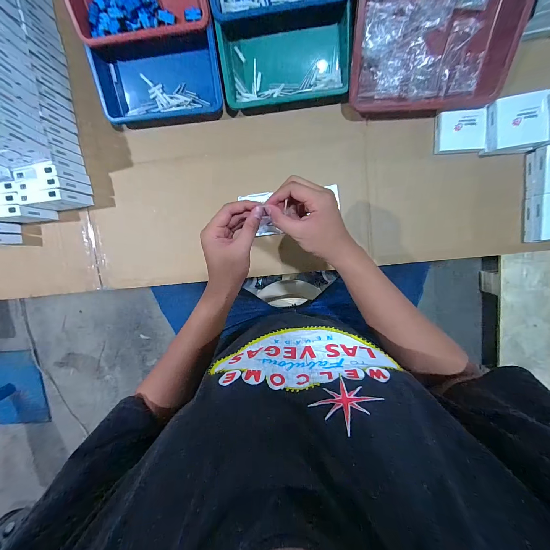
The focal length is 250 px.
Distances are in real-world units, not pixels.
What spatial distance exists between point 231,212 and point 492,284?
1350mm

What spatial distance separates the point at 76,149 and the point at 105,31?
8.93 inches

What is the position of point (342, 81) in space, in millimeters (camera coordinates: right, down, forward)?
(127, -368, 480)

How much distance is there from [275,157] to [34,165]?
18.84 inches

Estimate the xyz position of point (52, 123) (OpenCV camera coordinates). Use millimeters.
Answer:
(-430, -293, 490)

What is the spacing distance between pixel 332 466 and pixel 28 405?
207.7 centimetres

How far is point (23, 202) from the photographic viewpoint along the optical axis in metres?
0.496

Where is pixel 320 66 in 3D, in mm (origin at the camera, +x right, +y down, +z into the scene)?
(87, -398, 483)

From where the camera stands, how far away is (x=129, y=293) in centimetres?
134.7

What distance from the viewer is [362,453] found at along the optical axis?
192mm

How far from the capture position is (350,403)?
0.761 ft

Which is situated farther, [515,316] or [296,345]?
[515,316]

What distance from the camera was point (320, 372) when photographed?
28.7 centimetres

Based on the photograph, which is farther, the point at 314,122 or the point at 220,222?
the point at 314,122

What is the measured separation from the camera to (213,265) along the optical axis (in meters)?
0.365

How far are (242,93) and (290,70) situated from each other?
0.332 feet

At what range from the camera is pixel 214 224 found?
35.1 centimetres

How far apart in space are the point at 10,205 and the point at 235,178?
0.451 metres

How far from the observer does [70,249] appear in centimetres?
58.9

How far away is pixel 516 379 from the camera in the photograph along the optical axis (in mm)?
290

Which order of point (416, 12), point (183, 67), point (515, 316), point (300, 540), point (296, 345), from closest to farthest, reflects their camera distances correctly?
point (300, 540) → point (296, 345) → point (416, 12) → point (183, 67) → point (515, 316)

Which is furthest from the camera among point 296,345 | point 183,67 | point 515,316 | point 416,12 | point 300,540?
point 515,316
